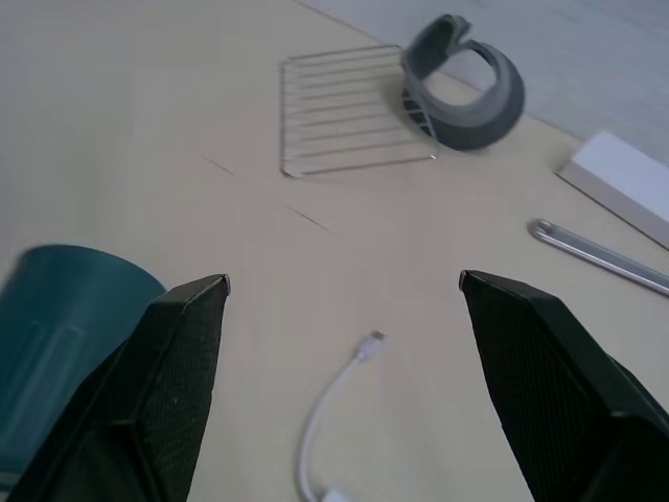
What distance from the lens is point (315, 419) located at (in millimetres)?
247

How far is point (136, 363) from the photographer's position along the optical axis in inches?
2.44

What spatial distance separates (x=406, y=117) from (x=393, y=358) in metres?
0.25

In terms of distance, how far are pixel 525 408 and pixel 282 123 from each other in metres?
0.38

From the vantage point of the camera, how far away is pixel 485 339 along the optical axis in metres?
0.09

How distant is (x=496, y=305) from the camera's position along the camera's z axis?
0.09 metres

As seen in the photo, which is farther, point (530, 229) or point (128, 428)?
point (530, 229)

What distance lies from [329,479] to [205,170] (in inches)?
10.52

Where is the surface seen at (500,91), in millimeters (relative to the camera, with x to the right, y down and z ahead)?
(150, -140, 359)

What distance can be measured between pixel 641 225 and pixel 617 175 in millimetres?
48

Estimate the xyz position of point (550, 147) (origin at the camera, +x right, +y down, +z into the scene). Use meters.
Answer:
(0.223, -0.103, 0.412)

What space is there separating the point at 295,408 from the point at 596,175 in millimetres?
318

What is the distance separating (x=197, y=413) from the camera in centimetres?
7.7

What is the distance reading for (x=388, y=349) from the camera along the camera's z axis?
0.916 feet

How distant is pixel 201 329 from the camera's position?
0.264ft

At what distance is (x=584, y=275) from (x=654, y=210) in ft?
0.28

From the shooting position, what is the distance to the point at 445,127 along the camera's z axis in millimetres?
368

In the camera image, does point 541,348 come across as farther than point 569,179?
No

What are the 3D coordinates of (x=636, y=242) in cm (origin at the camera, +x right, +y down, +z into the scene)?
(26.8, -0.7, 35.5)

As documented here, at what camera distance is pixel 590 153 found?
370mm

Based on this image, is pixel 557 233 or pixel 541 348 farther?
pixel 557 233
